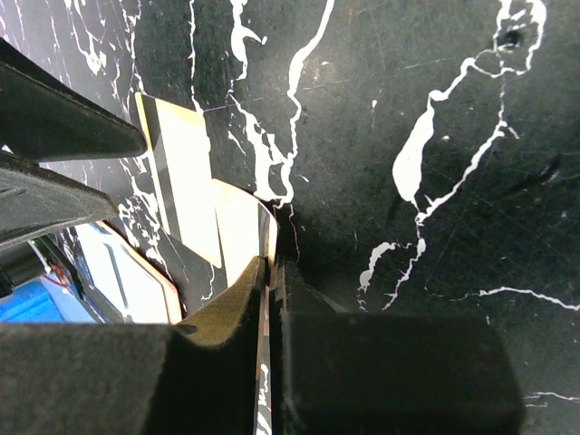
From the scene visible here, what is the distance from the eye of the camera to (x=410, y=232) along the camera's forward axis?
10.6cm

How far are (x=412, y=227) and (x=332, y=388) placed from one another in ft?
0.251

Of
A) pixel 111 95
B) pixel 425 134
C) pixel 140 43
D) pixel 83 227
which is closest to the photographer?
pixel 425 134

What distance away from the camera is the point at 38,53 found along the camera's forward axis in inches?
9.29

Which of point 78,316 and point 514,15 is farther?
point 78,316

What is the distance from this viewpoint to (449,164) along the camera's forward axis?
89 millimetres

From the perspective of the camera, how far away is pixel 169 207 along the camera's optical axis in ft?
0.673

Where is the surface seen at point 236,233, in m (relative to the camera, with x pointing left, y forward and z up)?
(0.025, 0.169, -0.006)

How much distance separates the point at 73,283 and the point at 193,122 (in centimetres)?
46.9

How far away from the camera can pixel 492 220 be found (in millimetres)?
88

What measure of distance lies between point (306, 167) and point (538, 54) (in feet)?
0.228

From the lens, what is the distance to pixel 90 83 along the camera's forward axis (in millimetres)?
204

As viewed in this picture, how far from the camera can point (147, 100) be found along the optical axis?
0.560 feet

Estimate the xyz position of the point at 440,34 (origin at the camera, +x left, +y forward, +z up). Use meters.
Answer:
(-0.033, 0.078, 0.041)

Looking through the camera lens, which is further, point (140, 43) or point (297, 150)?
point (140, 43)

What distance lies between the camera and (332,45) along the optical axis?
0.316ft

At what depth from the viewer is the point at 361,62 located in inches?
3.65

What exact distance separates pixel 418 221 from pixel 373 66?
0.044 m

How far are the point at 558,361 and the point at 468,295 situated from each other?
2.6cm

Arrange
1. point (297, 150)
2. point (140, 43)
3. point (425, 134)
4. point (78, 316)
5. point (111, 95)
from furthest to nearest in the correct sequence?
point (78, 316) > point (111, 95) > point (140, 43) > point (297, 150) > point (425, 134)

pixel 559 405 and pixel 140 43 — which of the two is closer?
pixel 559 405

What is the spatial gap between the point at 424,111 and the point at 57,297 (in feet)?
2.885

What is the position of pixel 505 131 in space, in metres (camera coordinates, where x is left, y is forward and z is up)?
(-0.047, 0.078, 0.020)
